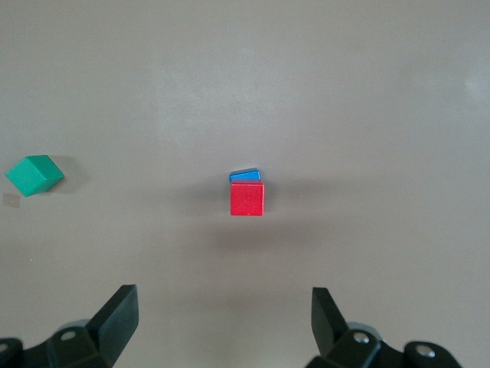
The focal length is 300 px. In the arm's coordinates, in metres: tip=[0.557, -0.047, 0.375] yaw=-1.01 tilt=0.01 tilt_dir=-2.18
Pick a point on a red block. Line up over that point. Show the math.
Red block: at (247, 192)
Where the gripper would land: (236, 201)
Offset right in the image ≈ 0.016 m
Offset up in the image ≈ 0.014 m
Image right, in the arm's axes = (cos(yaw), sin(yaw)) = (cos(-1.01), sin(-1.01)) = (0.532, -0.847)
Image up, in the arm's axes = (-sin(yaw), cos(yaw)) = (0.847, 0.532)
Move = offset right × image right + offset up × image up = 0.016 × (0.532, -0.847) + 0.014 × (0.847, 0.532) = (0.020, -0.006) m
New position = tip + move = (0.557, -0.047) + (0.020, -0.006) = (0.577, -0.053) m
Length of the move = √(0.020² + (-0.006)²) = 0.021 m
Lined up to begin with (within 0.02 m)? 0.021 ≥ 0.02, so no
